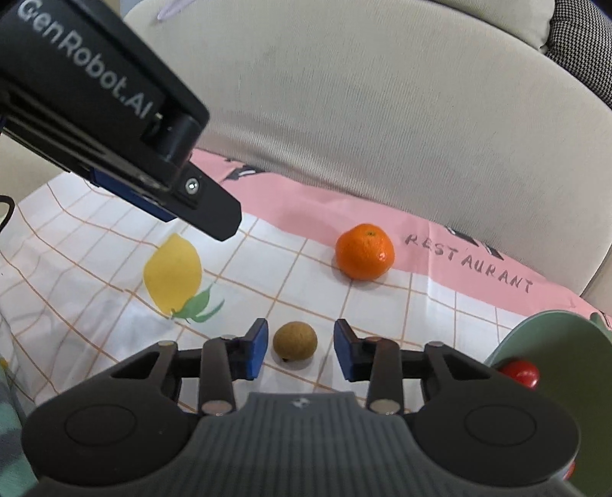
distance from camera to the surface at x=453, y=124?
Maybe 10.7 in.
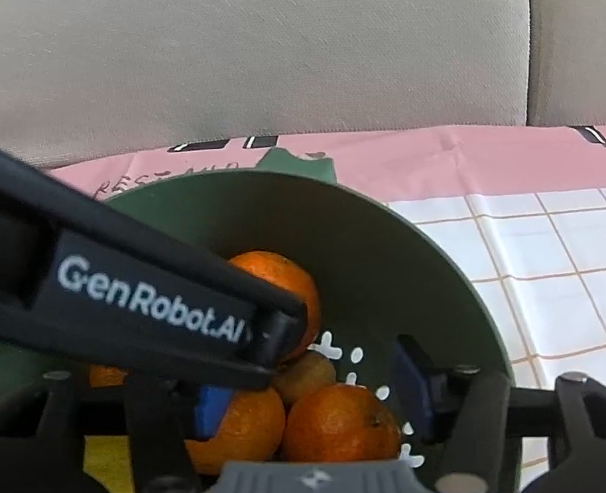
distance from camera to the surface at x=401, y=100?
Maybe 15.0 in.
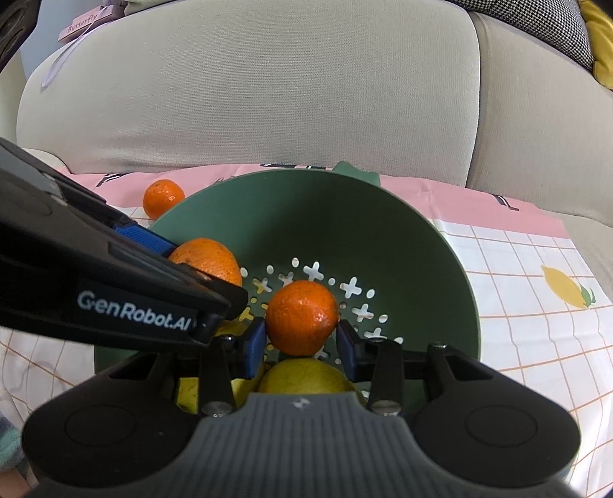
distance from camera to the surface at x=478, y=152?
Maybe 13.6 in.
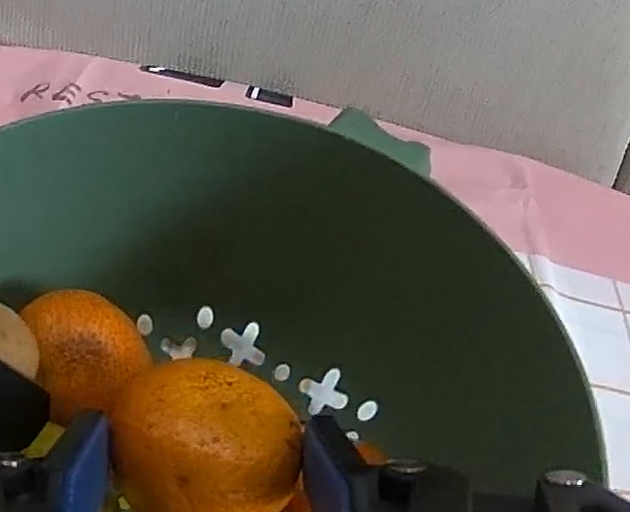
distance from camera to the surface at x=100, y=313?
Maybe 7.7 in.
